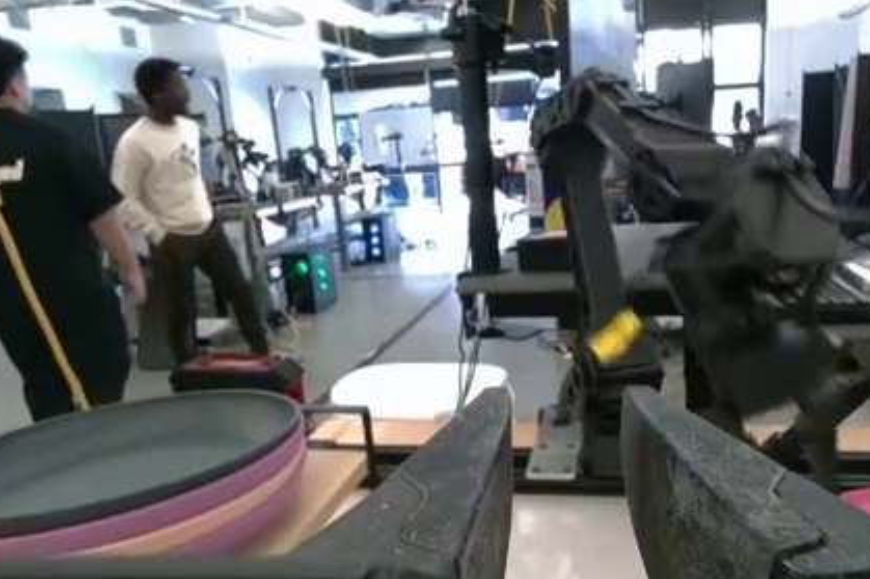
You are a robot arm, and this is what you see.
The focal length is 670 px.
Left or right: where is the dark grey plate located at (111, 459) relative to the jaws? left
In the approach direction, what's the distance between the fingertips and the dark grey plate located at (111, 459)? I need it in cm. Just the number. 24.0
